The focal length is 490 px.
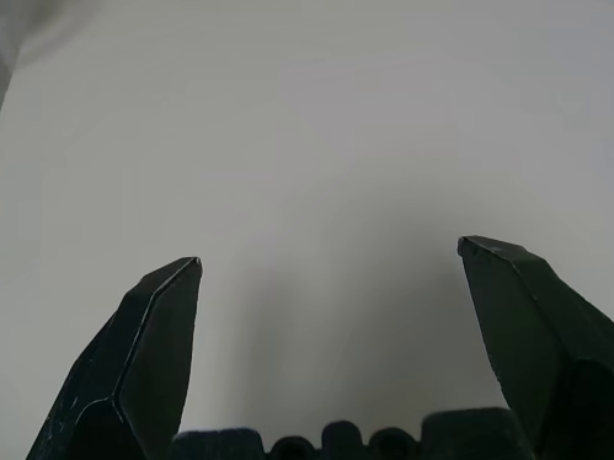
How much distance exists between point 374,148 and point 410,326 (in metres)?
0.10

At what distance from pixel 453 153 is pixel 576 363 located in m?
0.18

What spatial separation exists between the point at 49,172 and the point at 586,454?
243 millimetres

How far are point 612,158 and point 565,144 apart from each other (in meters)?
0.02

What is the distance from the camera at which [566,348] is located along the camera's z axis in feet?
0.26

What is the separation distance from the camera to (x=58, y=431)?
2.71 inches

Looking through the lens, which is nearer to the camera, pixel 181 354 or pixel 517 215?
pixel 181 354

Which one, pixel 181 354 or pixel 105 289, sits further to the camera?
pixel 105 289

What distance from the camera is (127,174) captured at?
233mm

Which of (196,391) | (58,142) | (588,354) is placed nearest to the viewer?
(588,354)

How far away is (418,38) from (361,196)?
0.15 metres

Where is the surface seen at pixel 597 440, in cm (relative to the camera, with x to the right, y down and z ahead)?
(4.5, 3.3, 7.8)

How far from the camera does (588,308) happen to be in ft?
0.29

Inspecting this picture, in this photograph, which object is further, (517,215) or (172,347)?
(517,215)

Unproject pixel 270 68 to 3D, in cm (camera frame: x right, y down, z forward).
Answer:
(-2.2, -9.7, 28.8)

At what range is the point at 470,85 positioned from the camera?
11.13 inches

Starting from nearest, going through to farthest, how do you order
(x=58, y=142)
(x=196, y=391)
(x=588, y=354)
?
(x=588, y=354) < (x=196, y=391) < (x=58, y=142)

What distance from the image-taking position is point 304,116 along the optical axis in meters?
0.26

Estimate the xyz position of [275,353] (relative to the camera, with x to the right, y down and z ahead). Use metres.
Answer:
(-0.012, 0.045, 0.176)

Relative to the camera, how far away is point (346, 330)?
18.4 cm

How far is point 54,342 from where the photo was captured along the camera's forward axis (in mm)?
179

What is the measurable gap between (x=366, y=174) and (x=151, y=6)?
0.22 meters

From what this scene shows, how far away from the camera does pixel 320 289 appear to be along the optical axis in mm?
193
